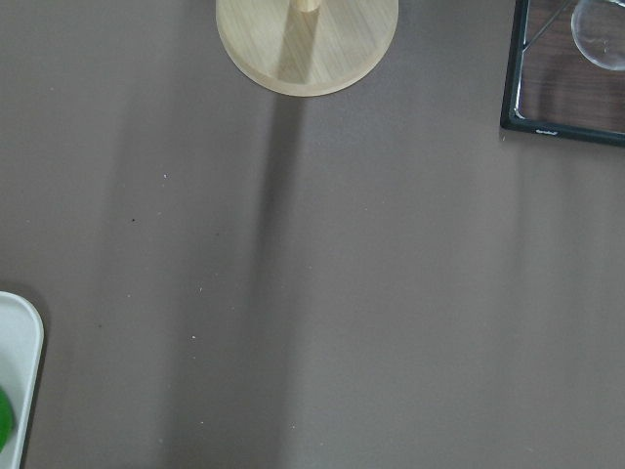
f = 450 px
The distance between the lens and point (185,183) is 366 mm.
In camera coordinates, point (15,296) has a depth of 351 mm.
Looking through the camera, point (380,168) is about 363 mm away.
